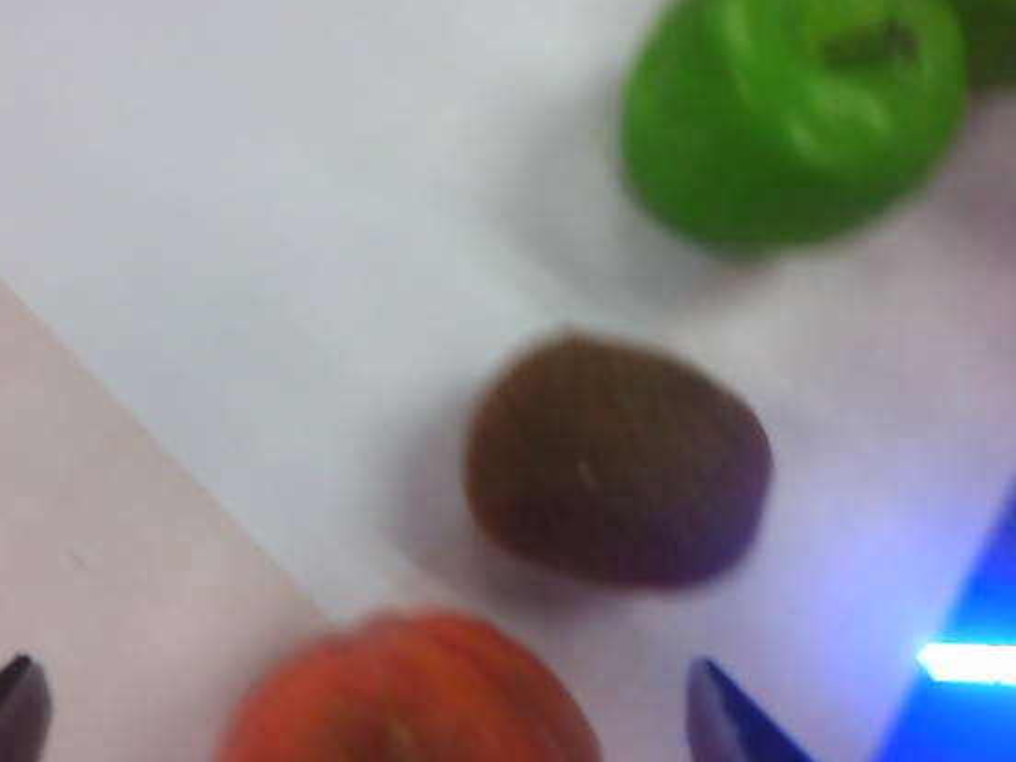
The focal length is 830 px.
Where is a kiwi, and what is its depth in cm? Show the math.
Position in the image: (617, 468)
Endpoints: (476, 418), (760, 513)
Size in the image = √((760 − 476)² + (513 − 418)²) = 299 px
True size ≈ 6.6 cm
Depth = focal length × true size / size in the image = 830 × 6.6 / 299 = 18.3 cm
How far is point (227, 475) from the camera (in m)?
0.212
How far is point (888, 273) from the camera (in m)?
0.256
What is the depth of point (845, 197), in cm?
18.4
